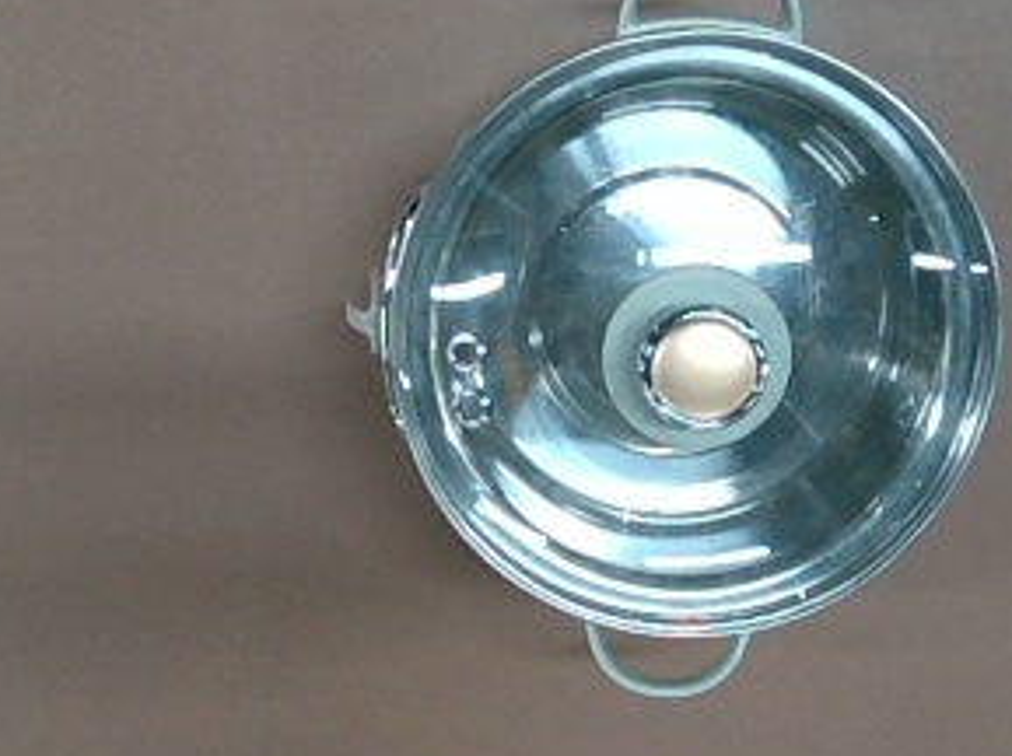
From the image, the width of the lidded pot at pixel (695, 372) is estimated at 24 centimeters.
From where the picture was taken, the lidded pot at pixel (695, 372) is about 49 centimeters away.
